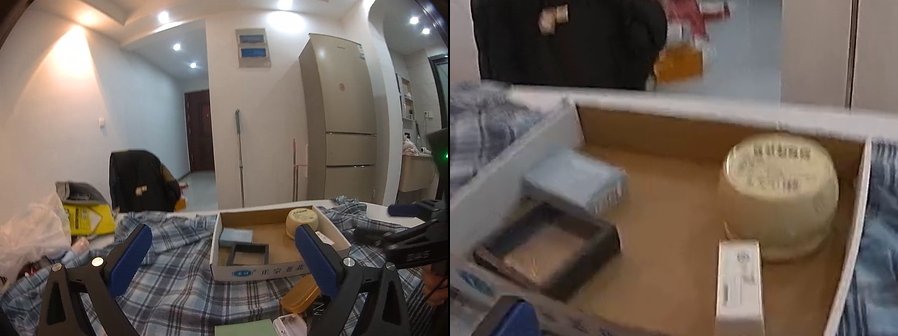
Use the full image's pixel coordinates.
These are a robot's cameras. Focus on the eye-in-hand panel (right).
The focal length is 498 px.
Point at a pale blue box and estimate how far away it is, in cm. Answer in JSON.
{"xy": [574, 181], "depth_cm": 33.4}
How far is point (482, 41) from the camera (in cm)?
142.2
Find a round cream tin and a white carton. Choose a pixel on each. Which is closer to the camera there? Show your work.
Round cream tin: at (780, 193), depth ~ 27.5 cm
White carton: at (739, 294), depth ~ 21.8 cm
Depths: 21.8 < 27.5
Closer: white carton
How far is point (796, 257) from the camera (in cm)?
29.3
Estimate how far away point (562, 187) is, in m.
0.329
